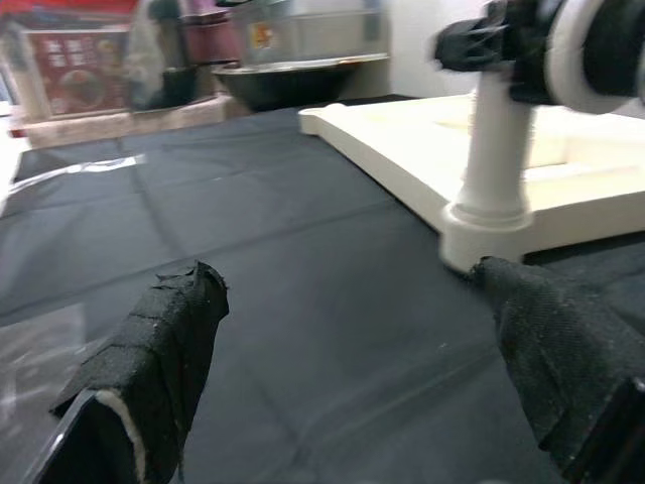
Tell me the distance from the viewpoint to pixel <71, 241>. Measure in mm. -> 371
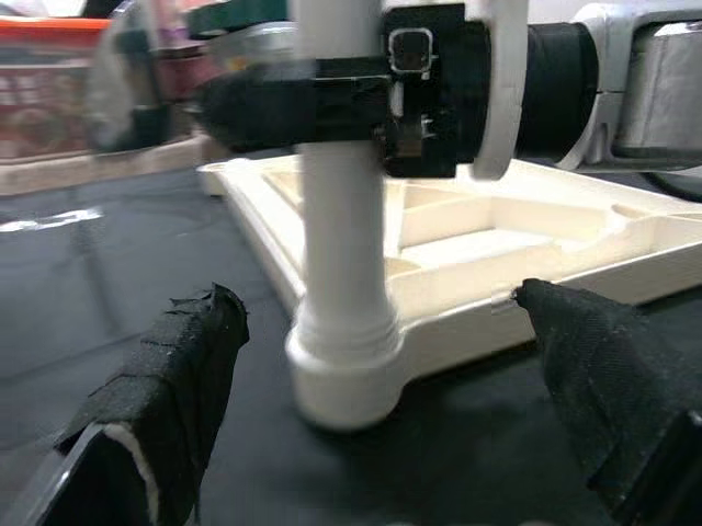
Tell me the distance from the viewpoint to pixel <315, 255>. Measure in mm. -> 179
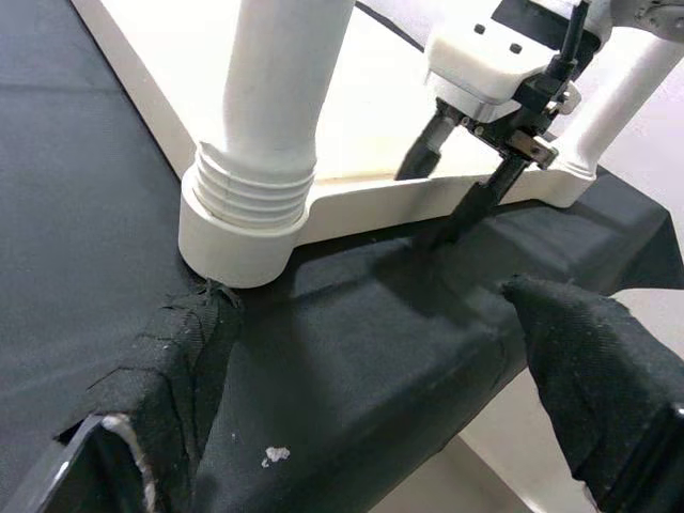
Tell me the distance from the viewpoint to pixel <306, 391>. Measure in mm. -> 173
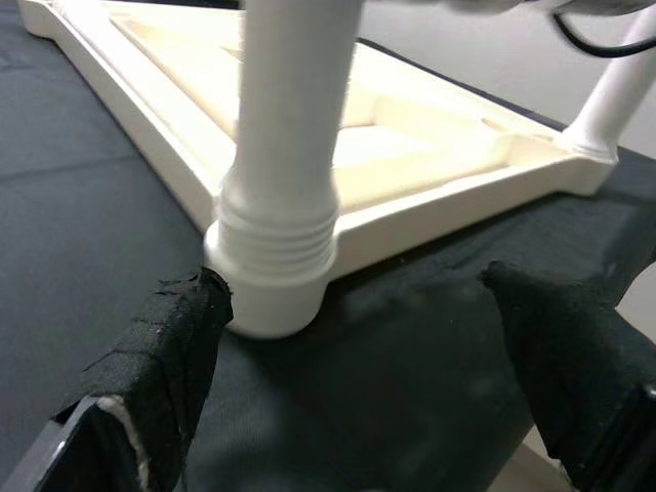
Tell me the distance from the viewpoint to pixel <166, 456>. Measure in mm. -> 69
